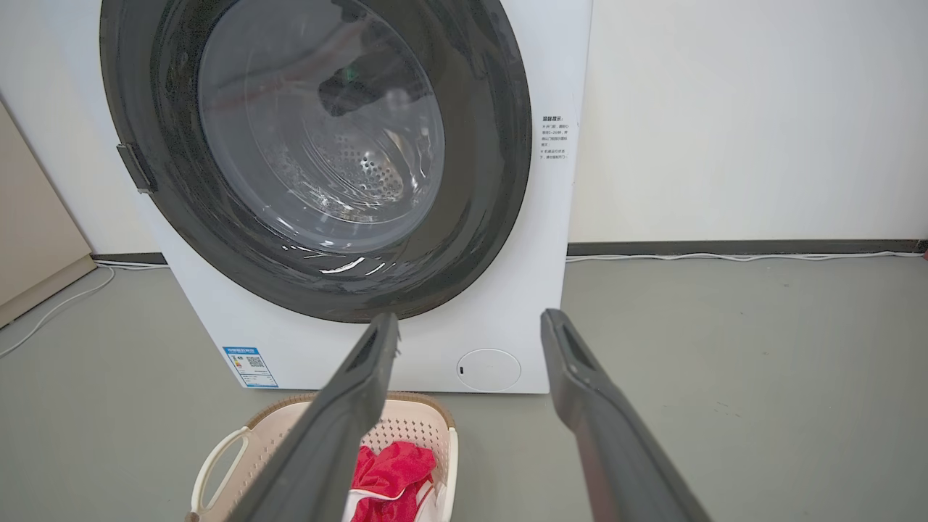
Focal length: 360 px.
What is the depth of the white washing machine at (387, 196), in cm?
49.3
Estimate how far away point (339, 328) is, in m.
0.63
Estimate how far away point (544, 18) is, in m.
0.37
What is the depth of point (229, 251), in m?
0.53
